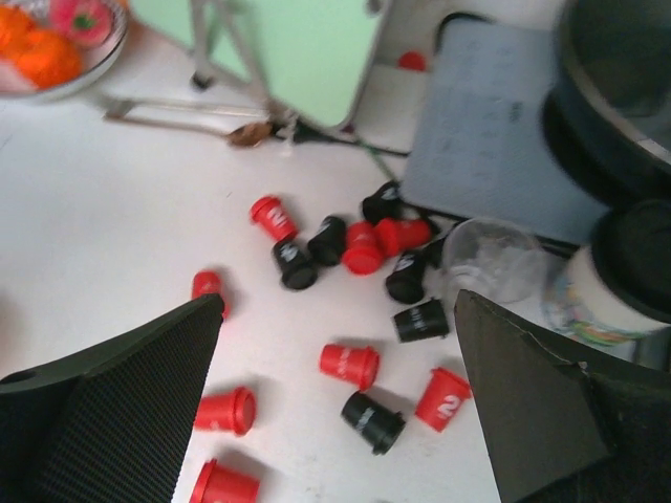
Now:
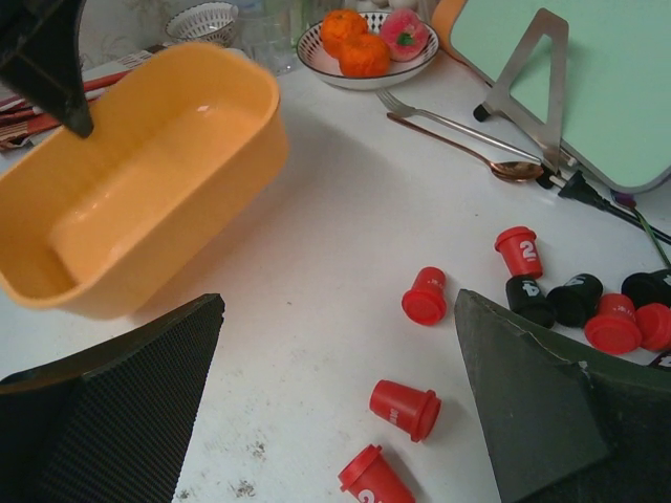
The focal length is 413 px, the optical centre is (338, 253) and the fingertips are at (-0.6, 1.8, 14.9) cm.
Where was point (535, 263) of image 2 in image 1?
[287, 225]
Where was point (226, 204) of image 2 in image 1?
out of view
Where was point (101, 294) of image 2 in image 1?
out of view
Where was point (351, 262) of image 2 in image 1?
[129, 298]
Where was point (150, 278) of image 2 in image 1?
out of view
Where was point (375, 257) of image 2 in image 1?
[150, 282]
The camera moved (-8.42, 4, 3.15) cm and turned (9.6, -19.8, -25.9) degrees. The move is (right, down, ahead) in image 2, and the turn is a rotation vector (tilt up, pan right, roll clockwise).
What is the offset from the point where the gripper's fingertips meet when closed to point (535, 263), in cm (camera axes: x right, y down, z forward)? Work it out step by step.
In image 1: (287, 225)
Lens distortion: small
Corrected for the turn = (287, 225) rotated by (-9.6, 19.8, 25.9) degrees = (429, 306)
Shift in x = 429 − 535 = -106 px
Pixels from centre = 429 − 338 = 91 px
Depth = (focal length × move right − pixels from centre × move ahead) / shift = (413 × (-8.42) − 91 × 3.15) / (-106) = (-3477.46 − 286.65) / (-106) = -3764.11 / (-106) = 35.5 cm
Right of the camera = (x − centre x) × depth / focal length = (535 − 338) × 35.5 / 413 = 16.9 cm
Down from the camera = (y − centre y) × depth / focal length = (263 − 253) × 35.5 / 413 = 0.9 cm
Offset = (right, down, depth) − fingertips = (16.9, 0.9, 35.5) − (-0.6, 1.8, 14.9) = (17.5, -0.9, 20.6) cm
Between the fingers? no
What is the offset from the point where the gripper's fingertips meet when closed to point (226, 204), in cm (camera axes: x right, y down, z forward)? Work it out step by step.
In image 1: out of view, so can't triangulate
Depth by eye ≈ 32.3 cm
Right of the camera = (x − centre x) × depth / focal length = (226 − 338) × 32.3 / 413 = -8.8 cm
Down from the camera = (y − centre y) × depth / focal length = (204 − 253) × 32.3 / 413 = -3.8 cm
Offset = (right, down, depth) − fingertips = (-8.8, -3.8, 32.3) − (-0.6, 1.8, 14.9) = (-8.2, -5.6, 17.4) cm
Between the fingers? no
